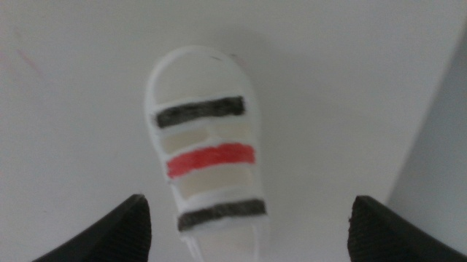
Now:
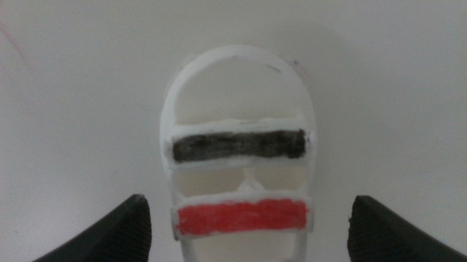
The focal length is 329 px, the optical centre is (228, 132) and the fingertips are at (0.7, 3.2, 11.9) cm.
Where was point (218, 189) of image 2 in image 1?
[191, 142]
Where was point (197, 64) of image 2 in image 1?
[163, 62]
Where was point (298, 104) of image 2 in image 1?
[237, 81]
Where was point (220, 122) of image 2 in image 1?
[186, 98]
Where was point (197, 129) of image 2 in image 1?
[171, 104]
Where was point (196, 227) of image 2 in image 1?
[180, 170]
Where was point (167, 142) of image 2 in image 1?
[151, 115]
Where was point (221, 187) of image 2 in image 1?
[193, 141]
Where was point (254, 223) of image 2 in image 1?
[218, 160]
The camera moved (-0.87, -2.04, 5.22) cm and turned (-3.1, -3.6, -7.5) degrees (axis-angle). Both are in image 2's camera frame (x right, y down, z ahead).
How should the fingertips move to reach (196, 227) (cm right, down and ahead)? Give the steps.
Same point in image 1: (180, 170)
Lens distortion: small
With the camera's turn undone = (180, 170) rotated by (3.1, 3.6, 7.5) degrees = (198, 147)
Disparity in y = 147 - 227 = -80 px
Pixels from centre = 147 - 132 = 15 px
Depth = (focal length * move down - pixels from centre * move ahead) / disparity = (329 * (-2.04) - 15 * 5.22) / (-80) = (-671.16 - 78.3) / (-80) = -749.46 / (-80) = 9.4 cm
Right of the camera = (x - centre x) * depth / focal length = (196 - 228) * 9.4 / 329 = -0.9 cm
Down from the camera = (y - centre y) * depth / focal length = (227 - 132) * 9.4 / 329 = 2.7 cm
Offset = (right, down, depth) - fingertips = (-0.9, 2.7, 9.4) - (0.7, 3.2, 11.9) = (-1.6, -0.5, -2.5) cm
Between the fingers? maybe
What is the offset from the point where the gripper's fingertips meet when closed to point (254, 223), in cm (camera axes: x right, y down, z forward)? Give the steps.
Same point in image 1: (218, 160)
Lens distortion: small
With the camera's turn undone = (218, 160) rotated by (3.1, 3.6, 7.5) degrees = (236, 142)
Disparity in y = 142 - 223 = -81 px
Pixels from centre = 142 - 132 = 10 px
Depth = (focal length * move down - pixels from centre * move ahead) / disparity = (329 * (-2.04) - 10 * 5.22) / (-81) = (-671.16 - 52.2) / (-81) = -723.36 / (-81) = 8.9 cm
Right of the camera = (x - centre x) * depth / focal length = (254 - 228) * 8.9 / 329 = 0.7 cm
Down from the camera = (y - centre y) * depth / focal length = (223 - 132) * 8.9 / 329 = 2.5 cm
Offset = (right, down, depth) - fingertips = (0.7, 2.5, 8.9) - (0.7, 3.2, 11.9) = (0.0, -0.7, -3.0) cm
Between the fingers? maybe
